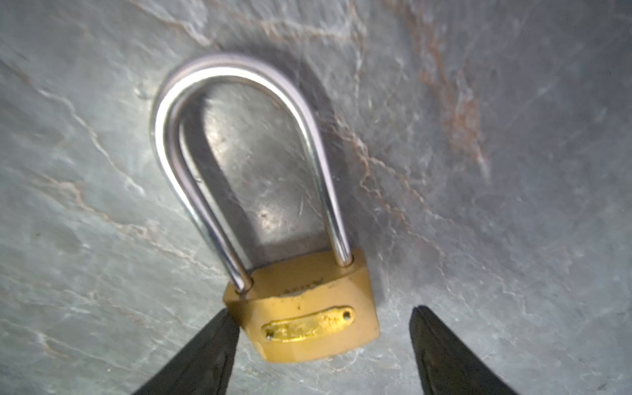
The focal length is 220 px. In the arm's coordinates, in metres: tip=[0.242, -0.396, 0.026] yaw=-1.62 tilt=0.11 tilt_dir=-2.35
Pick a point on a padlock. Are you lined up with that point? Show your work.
Padlock: pixel (300, 318)
Spot straight below the gripper: (318, 322)
Error right in the image ≈ -0.008 m
Error up in the image ≈ 0.011 m
Image right, in the arm's axes = (cos(yaw), sin(yaw)) = (cos(-1.62), sin(-1.62)) = (-0.049, -0.999)
Image up, in the arm's axes = (-sin(yaw), cos(yaw)) = (0.999, -0.049)
Move = error right × image right + error up × image up = -0.008 × (-0.049, -0.999) + 0.011 × (0.999, -0.049) = (0.011, 0.007) m
New position = tip + move = (0.242, -0.396) + (0.011, 0.007) = (0.253, -0.389) m
Length of the move = √(0.011² + 0.007²) = 0.013 m
Lined up (within 0.02 m)? 0.013 < 0.02, so yes
